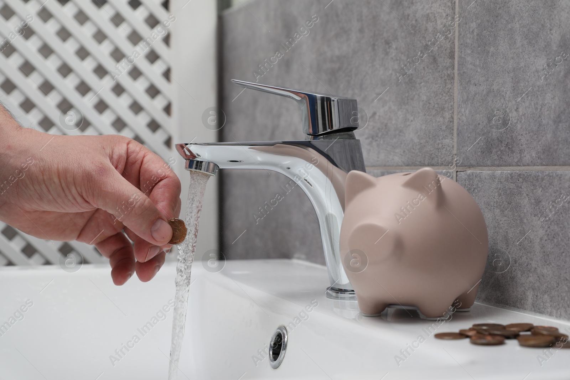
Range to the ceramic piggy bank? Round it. 48 centimeters.
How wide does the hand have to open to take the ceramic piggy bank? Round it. 10 centimeters.
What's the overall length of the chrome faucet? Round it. 18 centimeters.
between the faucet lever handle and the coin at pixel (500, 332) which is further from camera The faucet lever handle.
